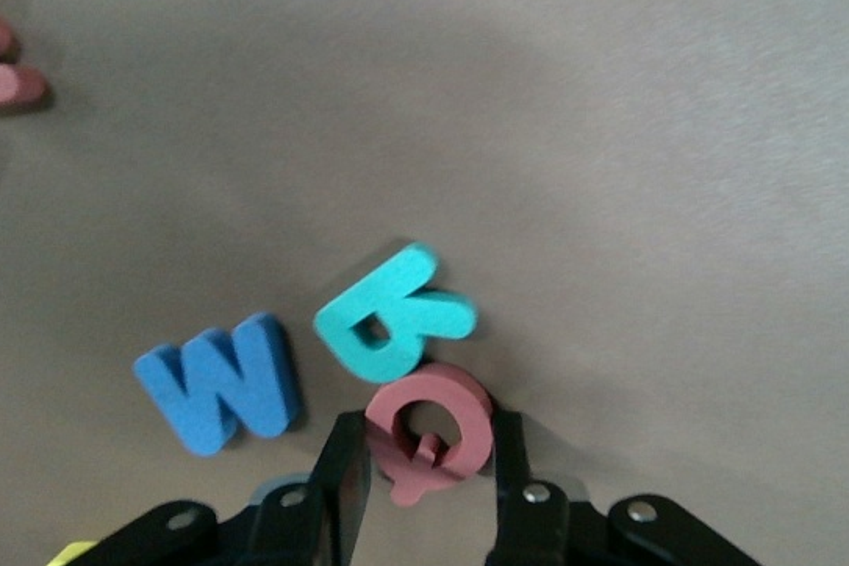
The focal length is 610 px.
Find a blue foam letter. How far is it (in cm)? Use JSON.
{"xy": [221, 380], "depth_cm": 15.3}
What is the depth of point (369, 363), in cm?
15.0
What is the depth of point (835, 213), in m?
0.138
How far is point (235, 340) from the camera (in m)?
0.151
